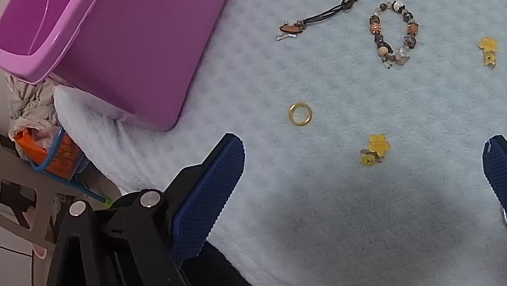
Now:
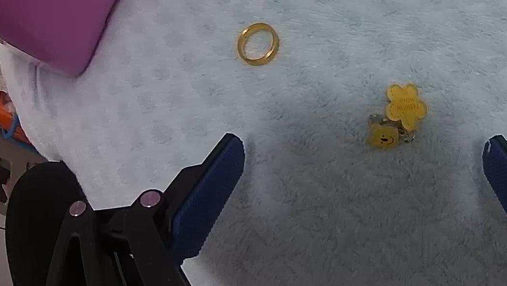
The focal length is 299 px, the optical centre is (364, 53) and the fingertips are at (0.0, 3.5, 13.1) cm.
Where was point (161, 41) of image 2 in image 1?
[235, 110]
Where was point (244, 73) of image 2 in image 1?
[293, 130]
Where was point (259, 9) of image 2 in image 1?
[297, 93]
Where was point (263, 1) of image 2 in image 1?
[299, 88]
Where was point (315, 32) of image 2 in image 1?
[330, 107]
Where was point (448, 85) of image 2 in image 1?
[401, 133]
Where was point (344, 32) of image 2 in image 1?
[346, 106]
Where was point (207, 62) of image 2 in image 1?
[269, 124]
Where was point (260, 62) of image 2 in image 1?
[302, 124]
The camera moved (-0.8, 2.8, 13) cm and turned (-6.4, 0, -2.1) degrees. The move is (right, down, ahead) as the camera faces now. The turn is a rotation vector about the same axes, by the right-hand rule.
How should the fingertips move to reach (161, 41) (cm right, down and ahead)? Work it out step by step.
Same point in image 1: (235, 110)
Lens distortion: too large to triangulate
Depth: about 14.8 cm
Right of the camera: about -12.1 cm
Down from the camera: about -0.7 cm
Offset = (right, down, depth) - fingertips = (-12.1, -0.7, 14.8) - (0.0, 3.5, 13.1) = (-12.1, -4.2, 1.7) cm
Between the fingers? no
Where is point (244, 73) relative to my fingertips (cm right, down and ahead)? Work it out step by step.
Same point in image 1: (293, 130)
Lens distortion: small
With the camera's turn undone = (293, 130) rotated by (6.4, 0, 2.1) degrees = (292, 93)
Parallax in x = 292 - 244 = 48 px
Pixels from centre = 292 - 364 = -72 px
Depth = (focal length * move right - pixels from centre * move ahead) / parallax = (299 * (-0.8) - (-72) * 13) / 48 = (-239.2 - (-936)) / 48 = 696.8 / 48 = 14.5 cm
Right of the camera: about -6.1 cm
Down from the camera: about 1.0 cm
Offset = (right, down, depth) - fingertips = (-6.1, 1.0, 14.5) - (0.0, 3.5, 13.1) = (-6.1, -2.5, 1.4) cm
Between the fingers? no
